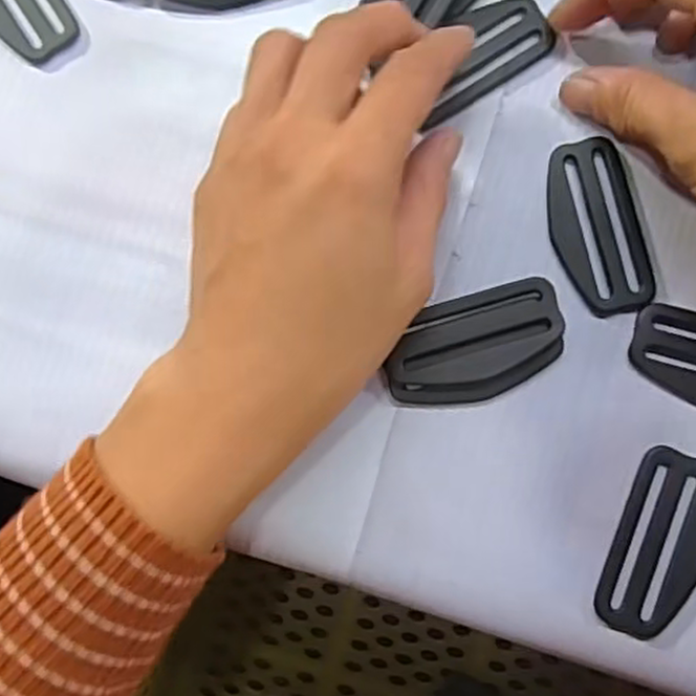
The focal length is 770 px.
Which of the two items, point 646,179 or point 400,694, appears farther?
point 400,694

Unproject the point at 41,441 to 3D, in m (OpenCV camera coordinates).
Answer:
(-0.108, 0.033, 0.269)

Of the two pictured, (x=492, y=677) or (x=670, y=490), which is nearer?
(x=670, y=490)

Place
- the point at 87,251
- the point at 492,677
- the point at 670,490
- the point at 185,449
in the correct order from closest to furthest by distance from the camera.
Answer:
the point at 185,449 < the point at 670,490 < the point at 87,251 < the point at 492,677

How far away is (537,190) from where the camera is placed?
0.265 meters

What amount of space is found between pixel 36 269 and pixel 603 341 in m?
0.201

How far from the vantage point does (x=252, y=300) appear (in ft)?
0.681

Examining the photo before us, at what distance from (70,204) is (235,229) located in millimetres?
97

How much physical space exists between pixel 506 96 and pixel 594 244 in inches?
2.39

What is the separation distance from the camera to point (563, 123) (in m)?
0.269

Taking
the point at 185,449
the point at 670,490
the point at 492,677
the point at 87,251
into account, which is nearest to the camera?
the point at 185,449

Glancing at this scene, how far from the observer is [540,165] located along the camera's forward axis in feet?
0.871

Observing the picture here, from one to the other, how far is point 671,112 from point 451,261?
8.1 cm

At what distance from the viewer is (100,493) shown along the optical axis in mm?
212

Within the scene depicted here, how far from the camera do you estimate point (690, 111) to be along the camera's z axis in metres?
0.223

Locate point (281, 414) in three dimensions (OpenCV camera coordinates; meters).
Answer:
(-0.018, 0.018, 0.207)

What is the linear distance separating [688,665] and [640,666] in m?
0.015

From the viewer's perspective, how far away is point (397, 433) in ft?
0.847

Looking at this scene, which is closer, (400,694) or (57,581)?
(57,581)

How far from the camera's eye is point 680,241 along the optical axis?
0.855 ft

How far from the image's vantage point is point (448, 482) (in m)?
0.252

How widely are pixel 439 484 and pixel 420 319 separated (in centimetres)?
5.6

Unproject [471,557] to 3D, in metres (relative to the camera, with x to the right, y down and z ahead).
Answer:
(0.040, 0.069, 0.249)
